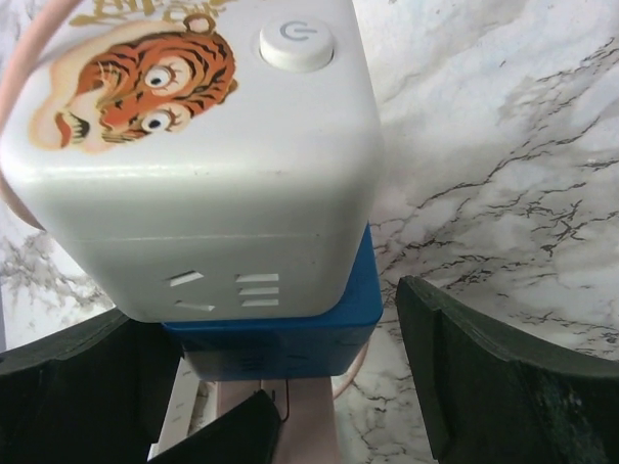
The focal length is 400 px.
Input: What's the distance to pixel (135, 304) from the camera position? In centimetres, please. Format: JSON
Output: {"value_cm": 8.8}
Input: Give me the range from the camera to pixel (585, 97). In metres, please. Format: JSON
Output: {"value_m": 0.170}
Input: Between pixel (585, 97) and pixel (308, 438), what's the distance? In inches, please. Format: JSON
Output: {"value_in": 7.1}
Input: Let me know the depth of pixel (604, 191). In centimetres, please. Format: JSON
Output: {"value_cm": 16.7}
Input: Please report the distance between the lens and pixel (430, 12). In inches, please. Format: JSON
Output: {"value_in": 8.1}
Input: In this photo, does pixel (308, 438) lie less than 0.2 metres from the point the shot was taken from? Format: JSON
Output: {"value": true}
